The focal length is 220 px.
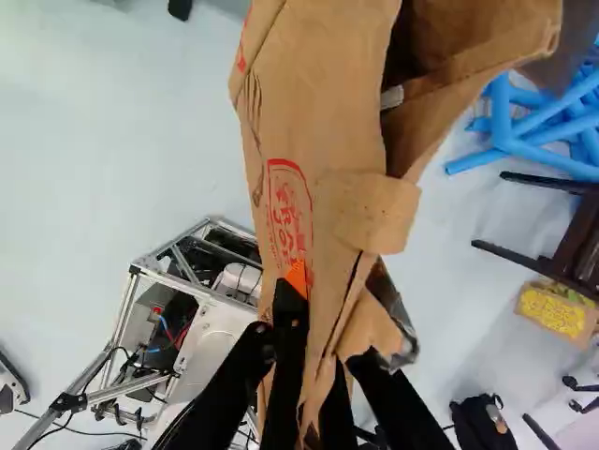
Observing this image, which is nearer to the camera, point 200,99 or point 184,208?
point 200,99

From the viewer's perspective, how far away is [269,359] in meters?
0.120

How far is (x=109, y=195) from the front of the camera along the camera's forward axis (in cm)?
99.1

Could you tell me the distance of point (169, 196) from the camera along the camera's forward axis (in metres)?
1.009

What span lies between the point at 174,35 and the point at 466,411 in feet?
8.671

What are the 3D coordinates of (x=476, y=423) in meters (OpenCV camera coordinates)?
(1.103, 1.240, 1.416)

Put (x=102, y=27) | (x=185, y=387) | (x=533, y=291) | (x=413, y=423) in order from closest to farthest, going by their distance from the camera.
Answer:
1. (x=413, y=423)
2. (x=185, y=387)
3. (x=102, y=27)
4. (x=533, y=291)

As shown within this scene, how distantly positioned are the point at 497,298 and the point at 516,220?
1.512 feet

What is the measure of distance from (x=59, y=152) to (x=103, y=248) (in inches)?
17.84

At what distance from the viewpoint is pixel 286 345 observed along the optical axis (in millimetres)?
114

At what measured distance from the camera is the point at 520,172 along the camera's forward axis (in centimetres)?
104.6

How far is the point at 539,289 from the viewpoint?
1220 millimetres

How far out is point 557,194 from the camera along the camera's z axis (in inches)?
43.01

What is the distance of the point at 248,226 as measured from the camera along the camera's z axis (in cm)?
106.7

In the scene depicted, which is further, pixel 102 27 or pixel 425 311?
pixel 425 311

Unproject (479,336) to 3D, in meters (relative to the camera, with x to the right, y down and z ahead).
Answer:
(1.041, 0.620, 1.341)

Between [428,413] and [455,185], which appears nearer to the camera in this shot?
[428,413]

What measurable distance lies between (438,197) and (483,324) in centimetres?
86.9

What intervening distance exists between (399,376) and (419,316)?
137.4 cm

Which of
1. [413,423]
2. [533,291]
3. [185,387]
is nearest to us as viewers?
[413,423]

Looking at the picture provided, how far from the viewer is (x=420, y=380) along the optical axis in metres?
1.427

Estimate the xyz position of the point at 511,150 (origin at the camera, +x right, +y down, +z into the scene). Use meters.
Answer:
(0.801, -0.331, 0.862)

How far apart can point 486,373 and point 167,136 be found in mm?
2281
